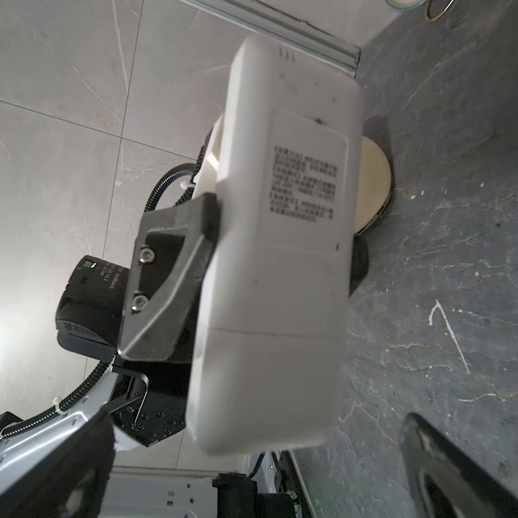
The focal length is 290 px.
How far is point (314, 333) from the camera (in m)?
0.097
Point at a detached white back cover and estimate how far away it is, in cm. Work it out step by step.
Pixel: (263, 396)
Edges: (256, 451), (306, 56)
Span in the image = √((306 − 256)² + (451 − 56)²) = 398 px
True span ≈ 12.2 cm
Distance from the camera = focal length × true span ÷ span in the image = 290 × 12.2 ÷ 398 = 8.9 cm
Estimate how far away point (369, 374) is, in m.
0.370
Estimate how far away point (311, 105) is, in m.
0.098
